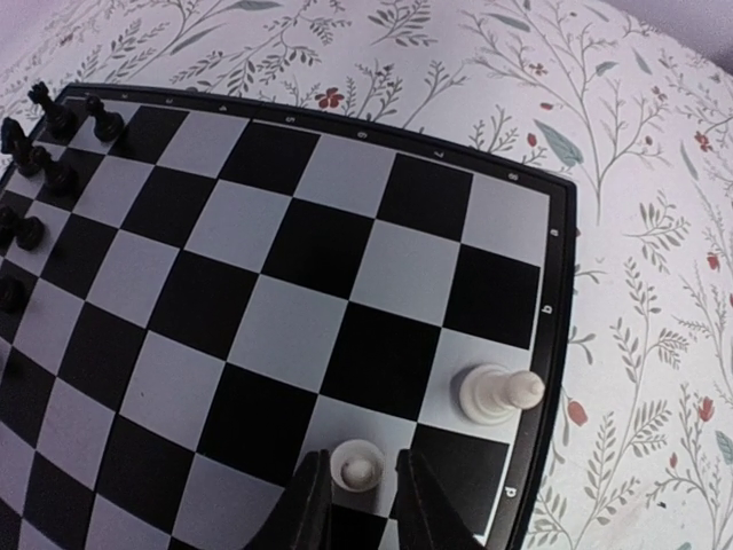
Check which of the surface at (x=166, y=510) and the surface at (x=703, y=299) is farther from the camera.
surface at (x=703, y=299)
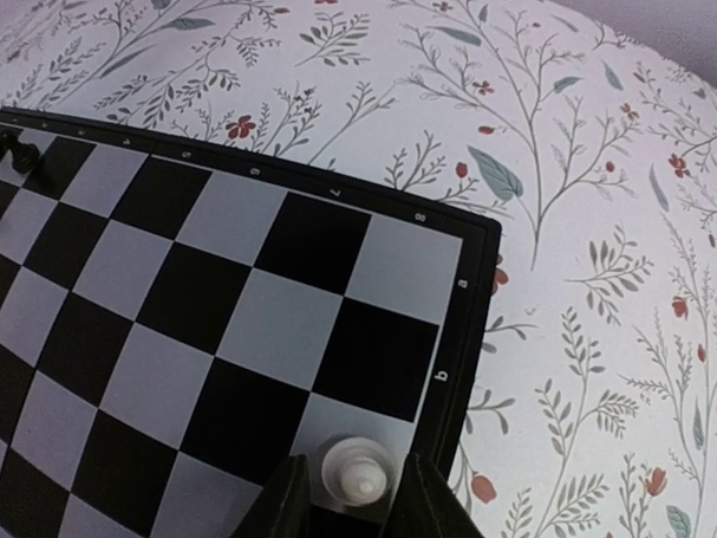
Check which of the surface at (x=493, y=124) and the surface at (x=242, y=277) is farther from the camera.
surface at (x=493, y=124)
